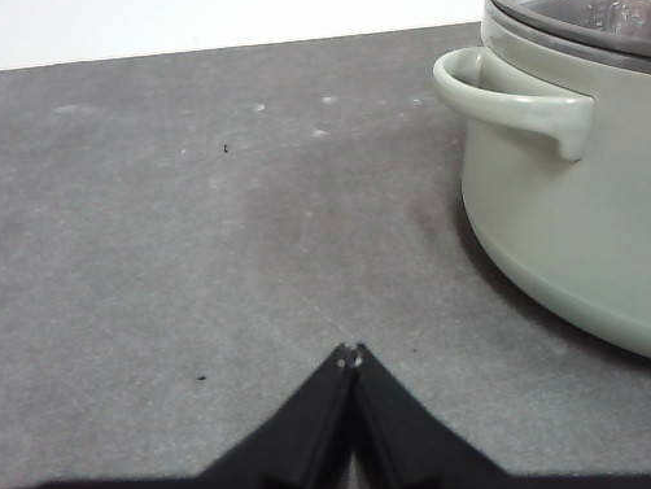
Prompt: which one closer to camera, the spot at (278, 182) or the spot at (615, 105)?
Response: spot at (615, 105)

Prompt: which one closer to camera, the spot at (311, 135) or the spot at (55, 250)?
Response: spot at (55, 250)

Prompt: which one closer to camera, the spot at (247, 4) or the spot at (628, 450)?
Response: spot at (628, 450)

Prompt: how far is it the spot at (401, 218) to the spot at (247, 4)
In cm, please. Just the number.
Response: 43.7

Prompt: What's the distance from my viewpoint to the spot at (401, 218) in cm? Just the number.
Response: 37.6

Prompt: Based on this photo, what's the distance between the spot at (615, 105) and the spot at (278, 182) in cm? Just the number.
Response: 26.6

